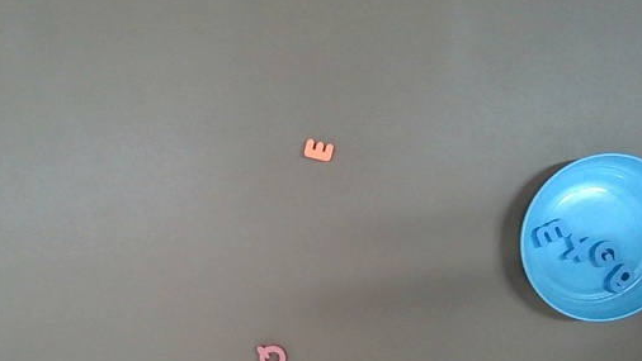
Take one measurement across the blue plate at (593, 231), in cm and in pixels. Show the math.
Actual size ≈ 19.6 cm
Edges: (592, 156), (592, 319)
Apparent size = 319 - 156 = 163 px
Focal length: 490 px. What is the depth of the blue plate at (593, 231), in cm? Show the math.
Depth = focal length × actual size / apparent size = 490 × 19.6 / 163 = 58.9 cm
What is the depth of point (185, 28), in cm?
57.2
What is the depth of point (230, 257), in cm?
60.1
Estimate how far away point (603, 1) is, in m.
0.569
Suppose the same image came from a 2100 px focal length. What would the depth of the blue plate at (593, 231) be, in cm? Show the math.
Depth = focal length × actual size / apparent size = 2100 × 19.6 / 163 = 252.5 cm
